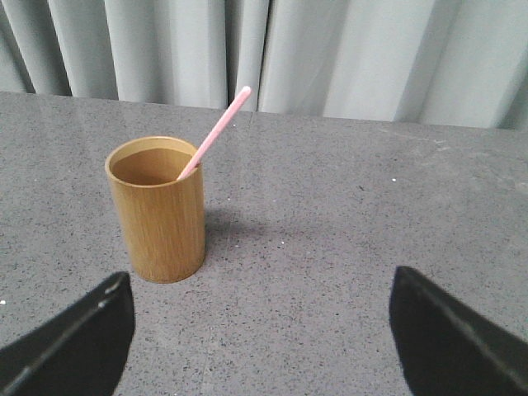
What translation, sideways and vertical only, points the jaws at the pale pink chopstick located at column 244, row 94 in centimetres?
left by 1.7cm; up by 3.0cm
hmm, the bamboo holder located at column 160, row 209... left of my hand or right?
left
how far till the fingertips are even with the pale pink chopstick
Report lengths in centimetres.
21.1cm
Please report the distance between the lens and the bamboo holder. Report lengths in centimetres.
34.9cm
